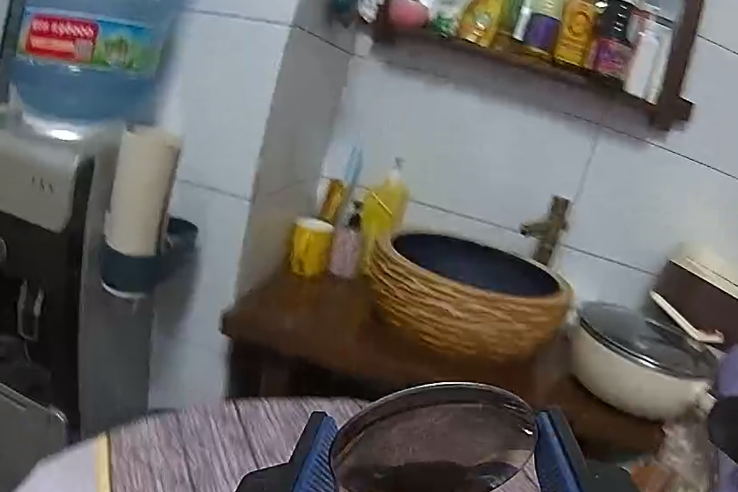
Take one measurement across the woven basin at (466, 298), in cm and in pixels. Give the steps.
Real span ≈ 34.6 cm
Edges: (368, 274), (561, 322)
Span in the image = √((561 − 368)² + (322 − 274)²) = 199 px
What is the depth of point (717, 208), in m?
1.192
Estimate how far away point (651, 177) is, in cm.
118.5
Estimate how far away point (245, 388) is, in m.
0.969
